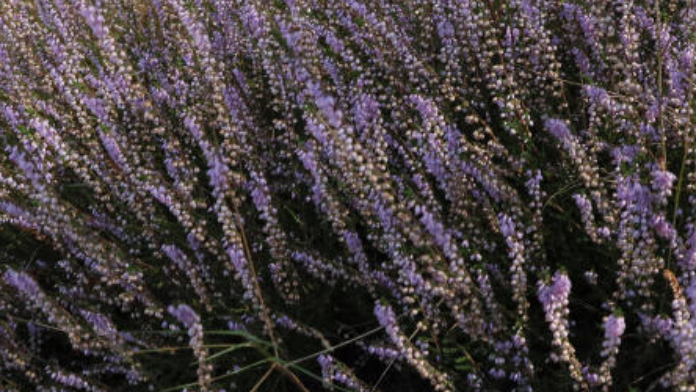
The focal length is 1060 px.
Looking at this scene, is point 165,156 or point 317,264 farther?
point 165,156

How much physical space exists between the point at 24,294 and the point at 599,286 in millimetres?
981

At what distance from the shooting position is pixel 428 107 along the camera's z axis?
1.61 metres

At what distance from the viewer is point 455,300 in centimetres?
166

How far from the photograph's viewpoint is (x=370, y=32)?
1.95 metres

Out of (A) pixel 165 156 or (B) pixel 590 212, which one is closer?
(B) pixel 590 212

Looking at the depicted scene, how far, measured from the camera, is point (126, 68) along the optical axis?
6.75ft

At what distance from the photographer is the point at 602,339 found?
169 cm

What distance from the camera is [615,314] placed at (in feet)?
4.95

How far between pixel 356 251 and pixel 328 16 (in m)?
0.65

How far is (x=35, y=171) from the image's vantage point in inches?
78.1

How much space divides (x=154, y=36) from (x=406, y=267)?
3.55 ft

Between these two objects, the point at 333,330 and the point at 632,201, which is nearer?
the point at 632,201

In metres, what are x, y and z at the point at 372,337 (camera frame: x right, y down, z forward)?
(0.04, 0.26, 1.93)

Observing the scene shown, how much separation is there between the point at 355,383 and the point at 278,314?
25cm

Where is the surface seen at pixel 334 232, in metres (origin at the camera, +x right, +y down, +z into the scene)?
(-0.03, 0.07, 1.95)

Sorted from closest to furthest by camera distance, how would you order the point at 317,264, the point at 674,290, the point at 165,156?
the point at 674,290 → the point at 317,264 → the point at 165,156

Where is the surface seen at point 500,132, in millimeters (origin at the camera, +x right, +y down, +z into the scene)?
(287, -120, 2013)

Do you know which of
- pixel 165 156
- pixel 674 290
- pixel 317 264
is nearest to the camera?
pixel 674 290

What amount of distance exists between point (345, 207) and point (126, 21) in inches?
39.0

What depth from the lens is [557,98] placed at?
201 centimetres

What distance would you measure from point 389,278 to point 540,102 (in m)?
0.44

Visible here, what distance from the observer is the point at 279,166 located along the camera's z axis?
197cm
